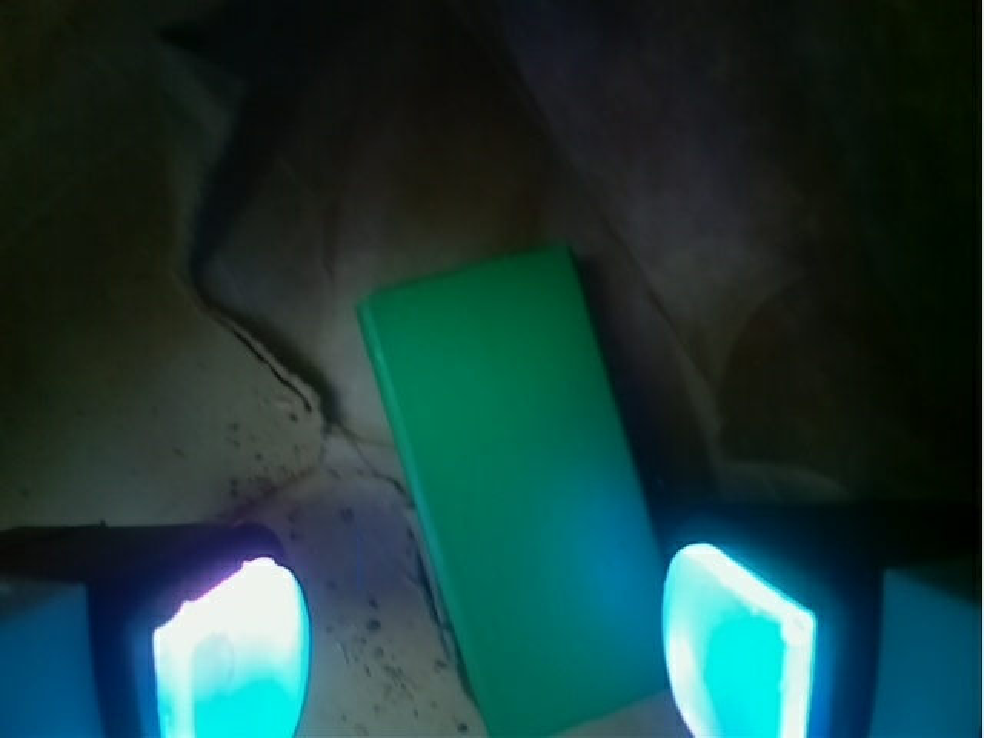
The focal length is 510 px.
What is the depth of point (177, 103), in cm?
8.7
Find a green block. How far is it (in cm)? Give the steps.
Position in the image: (486, 360)
Opposite edges: (422, 525), (631, 463)
Size in pixels = sqrt((631 - 422)^2 + (525 - 463)^2) = 218 px
Real size ≈ 2.9 cm
Depth = focal length * real size / size in pixels = 510 * 2.9 / 218 = 6.8 cm
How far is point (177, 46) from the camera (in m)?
0.09
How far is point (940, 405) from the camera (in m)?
0.08
